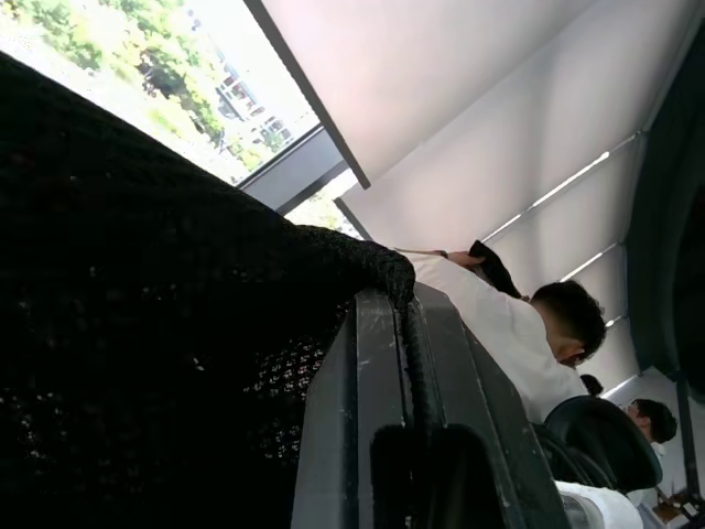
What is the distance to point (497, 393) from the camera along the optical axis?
2.69 inches

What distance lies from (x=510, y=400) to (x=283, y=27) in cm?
100.5

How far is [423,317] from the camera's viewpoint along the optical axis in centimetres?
7.7

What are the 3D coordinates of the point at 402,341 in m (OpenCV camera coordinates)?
(0.008, 0.013, 0.075)

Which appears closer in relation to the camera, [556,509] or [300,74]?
[556,509]

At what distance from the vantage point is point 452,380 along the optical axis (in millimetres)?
67

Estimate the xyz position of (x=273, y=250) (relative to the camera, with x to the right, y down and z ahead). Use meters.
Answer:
(-0.020, -0.004, 0.111)

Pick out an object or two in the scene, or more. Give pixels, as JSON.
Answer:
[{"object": "pouch fabric", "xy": [142, 363]}]

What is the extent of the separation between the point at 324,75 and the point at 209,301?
104.0cm

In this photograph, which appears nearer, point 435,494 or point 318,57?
point 435,494

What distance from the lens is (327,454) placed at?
0.061 meters

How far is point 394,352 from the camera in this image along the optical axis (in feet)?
0.237

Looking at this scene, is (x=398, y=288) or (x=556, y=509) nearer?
(x=556, y=509)

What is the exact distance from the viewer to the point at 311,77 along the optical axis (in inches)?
40.76

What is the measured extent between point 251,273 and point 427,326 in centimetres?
5.7

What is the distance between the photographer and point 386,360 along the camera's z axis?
0.070m

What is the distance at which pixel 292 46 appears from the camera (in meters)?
0.954

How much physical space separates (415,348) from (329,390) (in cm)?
1.5
